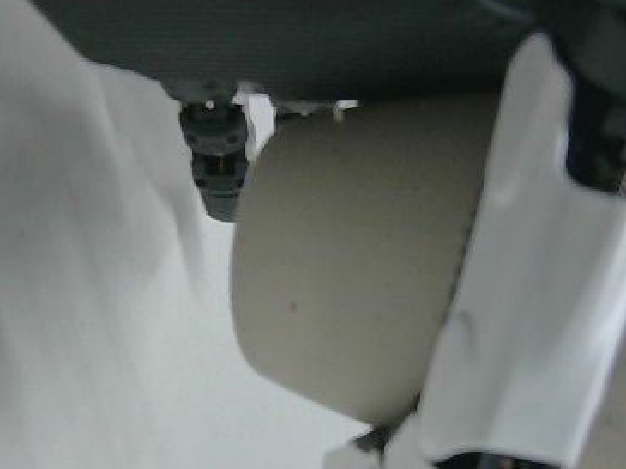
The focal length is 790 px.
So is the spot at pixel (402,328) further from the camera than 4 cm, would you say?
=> yes
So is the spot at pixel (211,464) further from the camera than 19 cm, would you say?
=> yes
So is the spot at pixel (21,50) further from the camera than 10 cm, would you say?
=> yes
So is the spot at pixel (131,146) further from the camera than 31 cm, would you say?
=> no
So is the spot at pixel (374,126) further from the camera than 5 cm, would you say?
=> yes
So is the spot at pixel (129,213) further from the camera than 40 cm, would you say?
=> no
